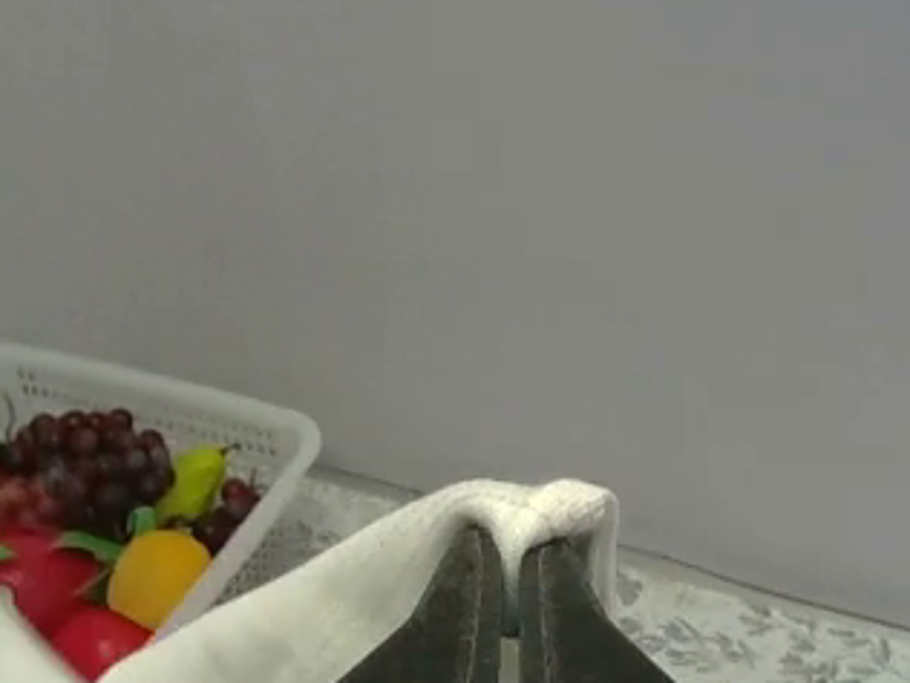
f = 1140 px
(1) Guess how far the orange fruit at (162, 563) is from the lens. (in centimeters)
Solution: 69.2 centimeters
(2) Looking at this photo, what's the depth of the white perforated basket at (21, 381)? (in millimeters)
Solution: 872 millimeters
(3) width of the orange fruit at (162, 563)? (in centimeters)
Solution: 6.0 centimeters
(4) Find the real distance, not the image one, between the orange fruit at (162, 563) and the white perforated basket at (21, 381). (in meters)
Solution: 0.271 meters
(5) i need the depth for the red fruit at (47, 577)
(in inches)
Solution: 27.6 inches
